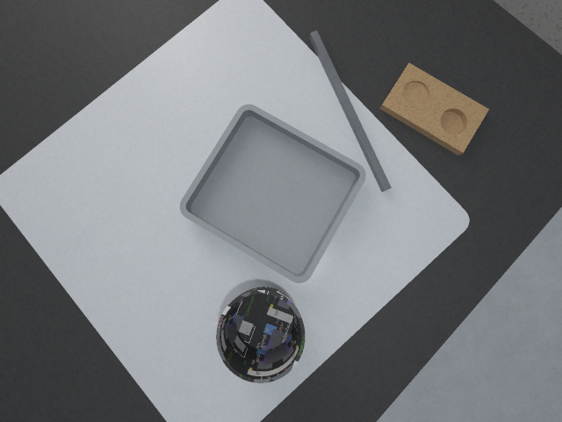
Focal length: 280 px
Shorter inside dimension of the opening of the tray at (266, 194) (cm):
13.8
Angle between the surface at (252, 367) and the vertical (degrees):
5
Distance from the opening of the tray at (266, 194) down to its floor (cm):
1.7
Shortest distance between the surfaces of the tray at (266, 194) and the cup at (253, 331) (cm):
1.5
